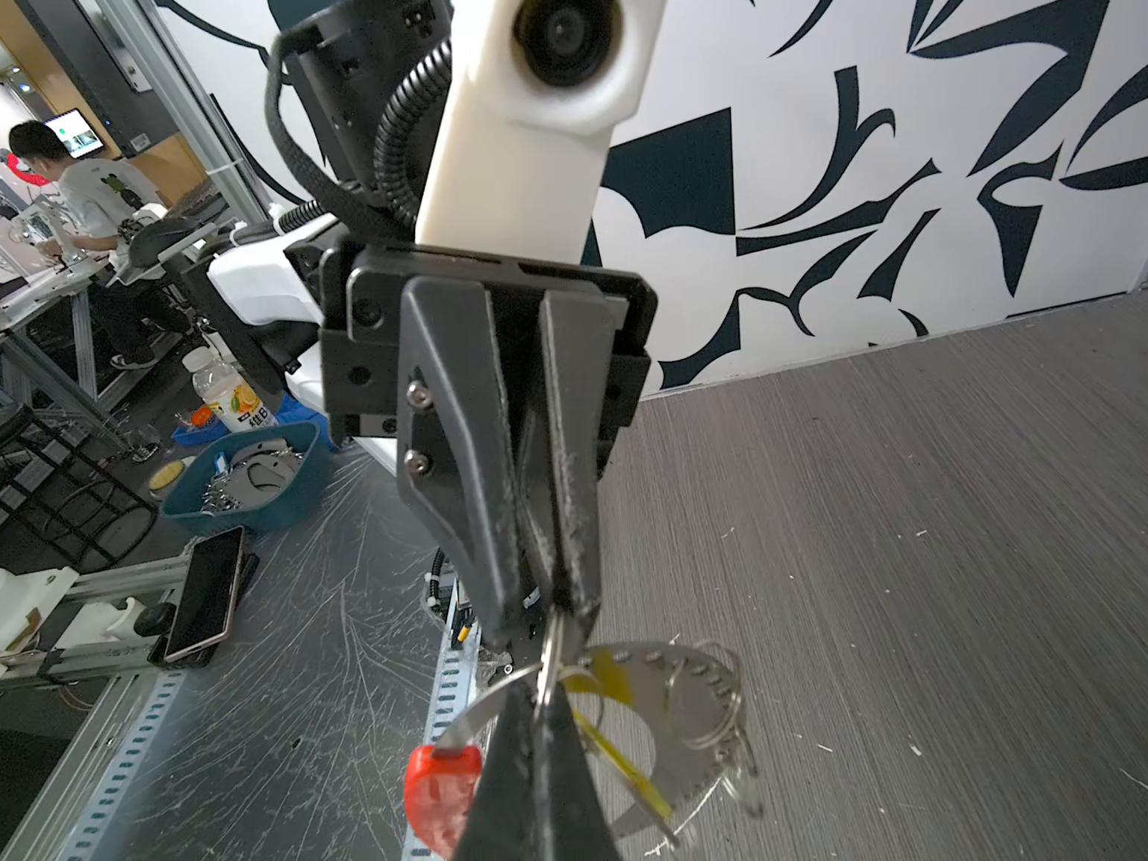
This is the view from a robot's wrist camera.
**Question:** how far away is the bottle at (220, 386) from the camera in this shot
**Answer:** 31.2 inches

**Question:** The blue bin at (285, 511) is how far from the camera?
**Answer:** 27.6 inches

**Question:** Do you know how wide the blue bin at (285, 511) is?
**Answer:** 9.9 inches

